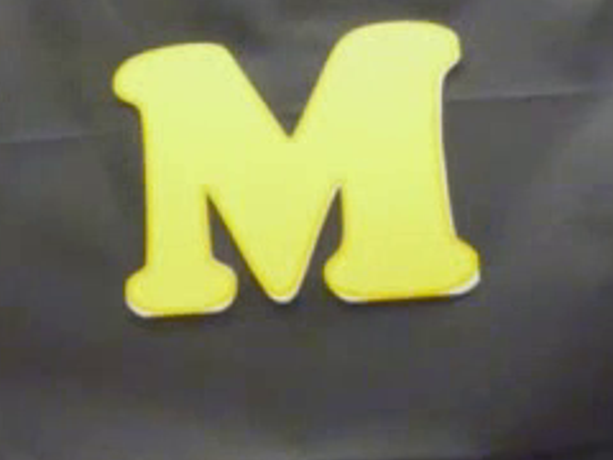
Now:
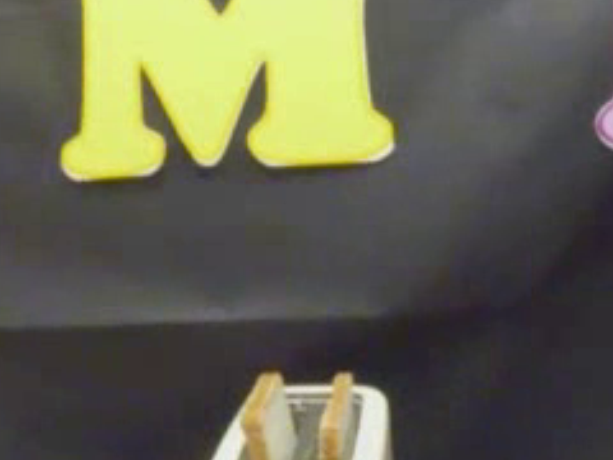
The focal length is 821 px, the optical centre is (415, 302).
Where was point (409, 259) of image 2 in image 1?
[502, 395]
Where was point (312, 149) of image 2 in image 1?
[394, 282]
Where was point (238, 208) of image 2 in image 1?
[318, 344]
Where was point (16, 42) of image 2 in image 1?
[74, 164]
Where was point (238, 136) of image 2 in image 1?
[314, 269]
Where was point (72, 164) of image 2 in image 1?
[139, 300]
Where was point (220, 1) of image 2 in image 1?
[289, 122]
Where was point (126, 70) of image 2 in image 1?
[191, 198]
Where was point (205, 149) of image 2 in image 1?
[279, 283]
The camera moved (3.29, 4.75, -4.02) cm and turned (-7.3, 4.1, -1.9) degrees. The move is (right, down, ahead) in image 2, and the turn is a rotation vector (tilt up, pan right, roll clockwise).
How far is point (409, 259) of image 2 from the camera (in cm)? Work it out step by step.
Same point in image 1: (502, 395)
Lens distortion: too large to triangulate
Depth ≈ 84.5 cm
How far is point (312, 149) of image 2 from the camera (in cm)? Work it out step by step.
Same point in image 1: (394, 282)
Lens distortion: too large to triangulate
Depth ≈ 83.0 cm
